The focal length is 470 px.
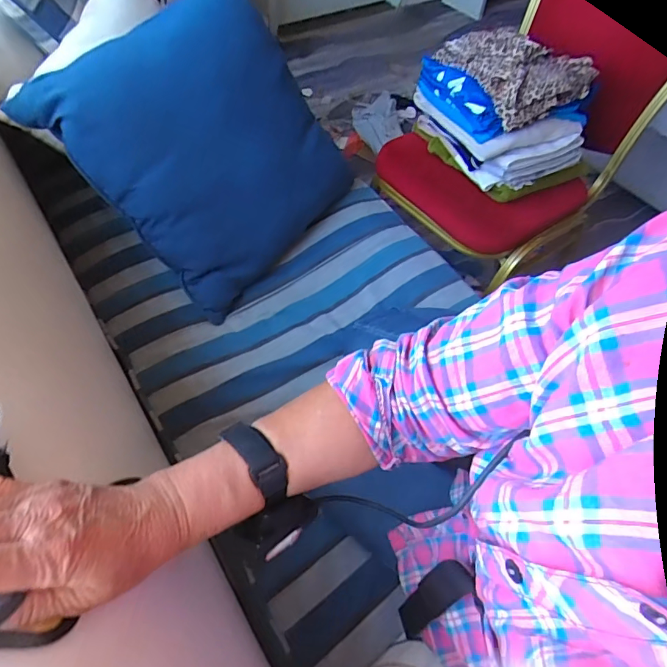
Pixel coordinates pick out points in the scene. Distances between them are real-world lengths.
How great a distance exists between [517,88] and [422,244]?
1.124 ft

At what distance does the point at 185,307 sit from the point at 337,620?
565 millimetres

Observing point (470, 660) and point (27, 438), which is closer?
point (470, 660)

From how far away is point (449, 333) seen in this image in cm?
35.7

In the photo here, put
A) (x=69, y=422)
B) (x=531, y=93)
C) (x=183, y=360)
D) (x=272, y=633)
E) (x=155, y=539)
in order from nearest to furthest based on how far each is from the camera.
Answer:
1. (x=155, y=539)
2. (x=272, y=633)
3. (x=69, y=422)
4. (x=183, y=360)
5. (x=531, y=93)

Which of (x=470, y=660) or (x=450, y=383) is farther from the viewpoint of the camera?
(x=470, y=660)

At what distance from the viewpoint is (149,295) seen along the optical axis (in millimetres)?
896

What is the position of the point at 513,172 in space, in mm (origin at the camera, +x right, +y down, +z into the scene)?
(374, -334, 971)

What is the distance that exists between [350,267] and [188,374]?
0.386 metres

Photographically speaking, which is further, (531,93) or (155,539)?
(531,93)

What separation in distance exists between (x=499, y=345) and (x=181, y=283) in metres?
0.702

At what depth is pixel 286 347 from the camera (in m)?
0.851

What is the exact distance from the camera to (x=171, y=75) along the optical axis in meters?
0.818

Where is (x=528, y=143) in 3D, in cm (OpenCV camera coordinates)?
(40.0, -38.9, 95.7)

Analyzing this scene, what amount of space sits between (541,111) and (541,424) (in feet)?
2.857

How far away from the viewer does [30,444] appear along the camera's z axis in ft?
2.162

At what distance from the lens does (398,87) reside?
2.484 m

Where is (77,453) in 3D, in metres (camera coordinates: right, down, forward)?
(-0.379, 0.177, 0.692)

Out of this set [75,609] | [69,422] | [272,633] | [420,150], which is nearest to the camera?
[75,609]

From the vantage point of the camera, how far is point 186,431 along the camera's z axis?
0.745 metres

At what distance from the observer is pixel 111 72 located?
0.772 m

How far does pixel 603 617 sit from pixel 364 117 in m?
2.114

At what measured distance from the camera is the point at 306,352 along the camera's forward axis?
84.3cm
